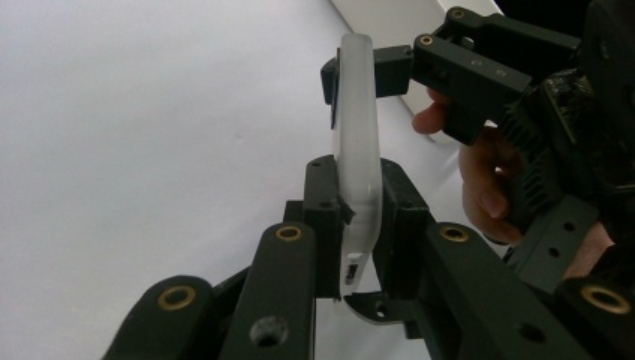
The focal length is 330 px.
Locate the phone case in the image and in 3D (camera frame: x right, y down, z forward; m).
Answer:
(358, 161), at (0.011, -0.005, 0.090)

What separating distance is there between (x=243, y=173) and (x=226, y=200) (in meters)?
0.025

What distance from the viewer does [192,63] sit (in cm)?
25.4

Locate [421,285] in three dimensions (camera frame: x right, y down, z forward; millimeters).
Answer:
(25, 25, 78)

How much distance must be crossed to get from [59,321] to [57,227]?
5.1 centimetres

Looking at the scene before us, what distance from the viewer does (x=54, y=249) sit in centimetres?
17.8

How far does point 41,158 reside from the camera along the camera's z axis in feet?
0.621

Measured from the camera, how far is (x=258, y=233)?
23.5cm

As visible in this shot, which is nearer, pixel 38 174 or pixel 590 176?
pixel 590 176

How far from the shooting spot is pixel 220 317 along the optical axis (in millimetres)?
63

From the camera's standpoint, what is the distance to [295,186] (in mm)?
261

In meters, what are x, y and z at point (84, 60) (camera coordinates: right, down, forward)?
(-0.158, -0.081, 0.218)

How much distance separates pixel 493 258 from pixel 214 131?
0.719ft

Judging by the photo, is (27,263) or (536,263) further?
(27,263)

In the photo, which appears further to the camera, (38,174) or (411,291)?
(38,174)

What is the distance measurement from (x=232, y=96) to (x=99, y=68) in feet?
0.300

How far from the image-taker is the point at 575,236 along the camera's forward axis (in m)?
0.102

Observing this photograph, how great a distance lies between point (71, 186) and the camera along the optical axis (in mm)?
191
